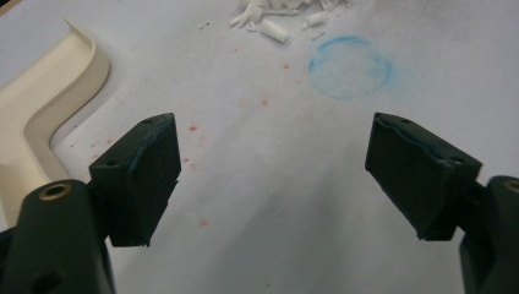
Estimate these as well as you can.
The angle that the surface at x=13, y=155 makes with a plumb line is 86°.
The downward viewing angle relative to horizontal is 58°.
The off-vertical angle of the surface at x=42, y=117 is 1°.
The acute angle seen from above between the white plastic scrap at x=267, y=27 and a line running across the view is 51°.
